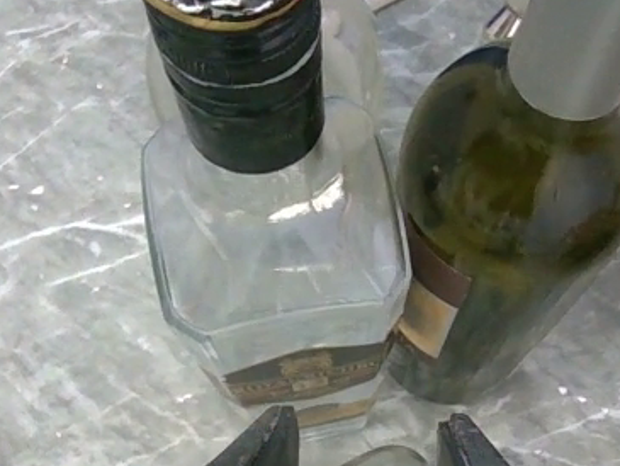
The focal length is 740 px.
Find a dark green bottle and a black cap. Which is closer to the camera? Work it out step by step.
Dark green bottle: pixel (500, 240), depth ≈ 20.3 cm
Black cap: pixel (248, 96), depth ≈ 12.7 cm
Depths: 12.7 < 20.3
Answer: black cap
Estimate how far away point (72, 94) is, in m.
0.416
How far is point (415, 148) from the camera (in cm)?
21.1
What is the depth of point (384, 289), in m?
0.192
